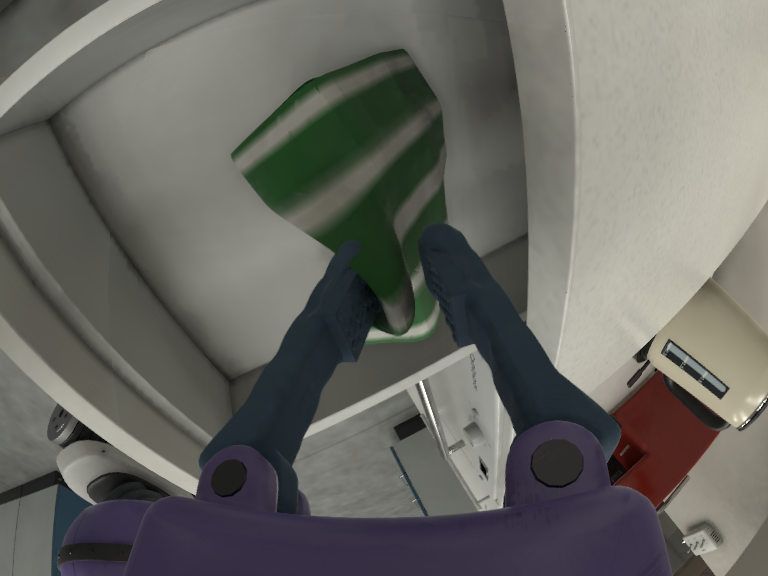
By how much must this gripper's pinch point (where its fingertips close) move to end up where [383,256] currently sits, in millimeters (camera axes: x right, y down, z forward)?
(-7, -1, -15)

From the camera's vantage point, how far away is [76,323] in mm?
125

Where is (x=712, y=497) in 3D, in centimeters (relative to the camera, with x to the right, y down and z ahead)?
(103.6, 66.0, 61.0)

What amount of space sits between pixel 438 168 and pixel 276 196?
0.300 ft

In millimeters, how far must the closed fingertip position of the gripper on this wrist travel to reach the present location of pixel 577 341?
122

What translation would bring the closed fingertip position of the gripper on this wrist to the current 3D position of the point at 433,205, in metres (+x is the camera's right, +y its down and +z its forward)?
(0.020, -0.036, 0.051)

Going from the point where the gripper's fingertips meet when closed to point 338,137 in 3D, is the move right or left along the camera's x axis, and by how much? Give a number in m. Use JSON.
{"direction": "left", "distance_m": 0.025}

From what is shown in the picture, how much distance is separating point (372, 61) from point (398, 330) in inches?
4.88

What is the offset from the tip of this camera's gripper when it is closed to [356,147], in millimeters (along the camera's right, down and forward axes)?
(-18, -46, -4)

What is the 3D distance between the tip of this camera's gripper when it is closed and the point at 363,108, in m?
0.07

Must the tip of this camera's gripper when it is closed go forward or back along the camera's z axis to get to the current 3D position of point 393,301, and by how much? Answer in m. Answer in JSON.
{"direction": "back", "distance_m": 0.024}

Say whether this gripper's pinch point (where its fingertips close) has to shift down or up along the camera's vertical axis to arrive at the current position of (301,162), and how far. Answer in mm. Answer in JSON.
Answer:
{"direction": "up", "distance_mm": 42}

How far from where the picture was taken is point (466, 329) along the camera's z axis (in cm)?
10.2

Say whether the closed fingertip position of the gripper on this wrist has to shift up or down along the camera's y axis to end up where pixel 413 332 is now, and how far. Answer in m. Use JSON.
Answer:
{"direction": "down", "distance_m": 0.035}

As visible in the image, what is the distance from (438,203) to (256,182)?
0.323 feet

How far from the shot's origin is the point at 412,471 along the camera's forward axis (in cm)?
164.3

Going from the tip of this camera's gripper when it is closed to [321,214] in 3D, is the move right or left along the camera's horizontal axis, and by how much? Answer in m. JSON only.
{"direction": "left", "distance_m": 0.032}

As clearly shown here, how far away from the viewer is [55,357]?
106 mm

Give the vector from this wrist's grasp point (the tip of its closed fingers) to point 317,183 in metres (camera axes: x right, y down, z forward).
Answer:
(-0.034, -0.034, 0.004)

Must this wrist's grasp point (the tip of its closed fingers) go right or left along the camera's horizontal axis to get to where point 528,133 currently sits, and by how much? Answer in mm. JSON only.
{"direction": "right", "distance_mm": 51}
